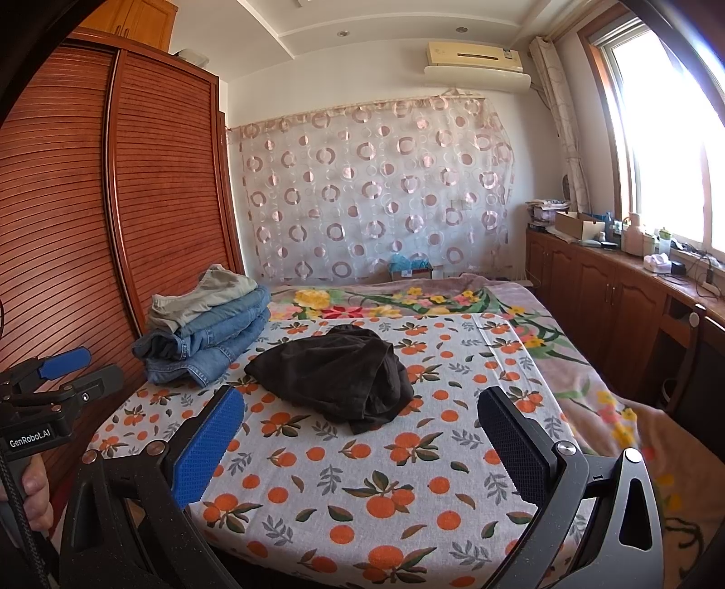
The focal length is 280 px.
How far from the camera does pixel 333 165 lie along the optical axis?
1959 mm

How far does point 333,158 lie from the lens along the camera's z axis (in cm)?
194.1

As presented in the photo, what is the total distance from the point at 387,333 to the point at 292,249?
6.296 ft

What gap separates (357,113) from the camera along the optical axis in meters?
1.780

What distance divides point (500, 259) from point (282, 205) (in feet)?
5.986

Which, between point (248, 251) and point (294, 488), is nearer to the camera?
point (294, 488)

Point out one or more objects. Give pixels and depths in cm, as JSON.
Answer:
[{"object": "floral blanket", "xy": [408, 301], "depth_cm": 132.3}]

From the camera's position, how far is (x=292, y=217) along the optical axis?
7.050ft

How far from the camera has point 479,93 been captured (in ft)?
5.199

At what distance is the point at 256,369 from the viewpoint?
413 millimetres

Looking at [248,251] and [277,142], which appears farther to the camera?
[248,251]

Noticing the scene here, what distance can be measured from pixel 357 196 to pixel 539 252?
1.467m

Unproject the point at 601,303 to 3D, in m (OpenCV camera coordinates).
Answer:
(1.287, -0.029, 1.087)

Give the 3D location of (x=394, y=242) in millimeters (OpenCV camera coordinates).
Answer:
(266, -527, 2149)

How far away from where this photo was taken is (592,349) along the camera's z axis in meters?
1.167

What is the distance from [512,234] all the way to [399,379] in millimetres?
2126

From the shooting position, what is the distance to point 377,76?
1.662 meters

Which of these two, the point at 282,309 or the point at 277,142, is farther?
the point at 277,142
